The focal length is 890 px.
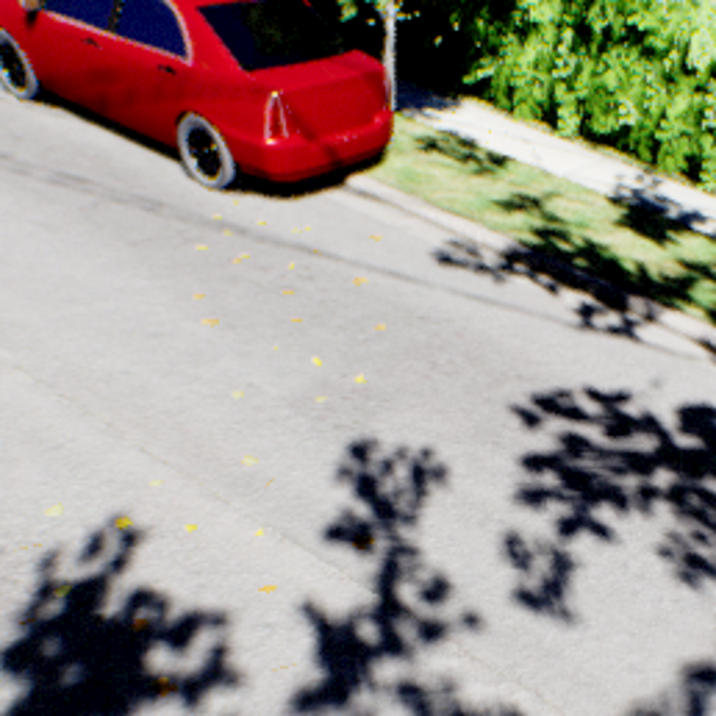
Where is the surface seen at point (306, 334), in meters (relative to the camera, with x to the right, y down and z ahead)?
(-0.36, -0.14, 7.69)

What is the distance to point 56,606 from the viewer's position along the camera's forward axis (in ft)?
16.7

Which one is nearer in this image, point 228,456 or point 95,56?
point 228,456

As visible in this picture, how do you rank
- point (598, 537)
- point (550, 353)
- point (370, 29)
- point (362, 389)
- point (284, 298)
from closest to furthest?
point (598, 537) → point (362, 389) → point (550, 353) → point (284, 298) → point (370, 29)

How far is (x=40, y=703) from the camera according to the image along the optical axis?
452 centimetres

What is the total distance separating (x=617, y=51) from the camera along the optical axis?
1113 centimetres

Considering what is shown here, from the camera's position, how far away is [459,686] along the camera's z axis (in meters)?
4.52

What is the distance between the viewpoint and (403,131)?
1174 cm

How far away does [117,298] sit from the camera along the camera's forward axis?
805 centimetres

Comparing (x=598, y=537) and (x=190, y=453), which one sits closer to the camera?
(x=598, y=537)

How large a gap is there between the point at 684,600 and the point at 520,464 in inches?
63.5

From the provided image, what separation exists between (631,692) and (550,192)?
703 centimetres

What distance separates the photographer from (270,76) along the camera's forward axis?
9379mm

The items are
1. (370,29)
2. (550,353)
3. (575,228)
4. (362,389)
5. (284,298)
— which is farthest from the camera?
(370,29)

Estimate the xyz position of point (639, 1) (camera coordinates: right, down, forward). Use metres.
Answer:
(3.33, -4.03, 10.85)

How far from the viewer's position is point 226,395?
6.89 metres

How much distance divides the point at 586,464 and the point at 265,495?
7.39 feet

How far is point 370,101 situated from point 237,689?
22.6ft

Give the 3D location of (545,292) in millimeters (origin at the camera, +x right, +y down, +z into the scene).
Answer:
(1807, -599, 8575)

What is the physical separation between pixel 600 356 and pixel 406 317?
5.62 feet

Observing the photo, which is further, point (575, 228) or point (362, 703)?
point (575, 228)

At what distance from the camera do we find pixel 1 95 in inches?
471

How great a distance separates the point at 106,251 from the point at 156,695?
5.03m
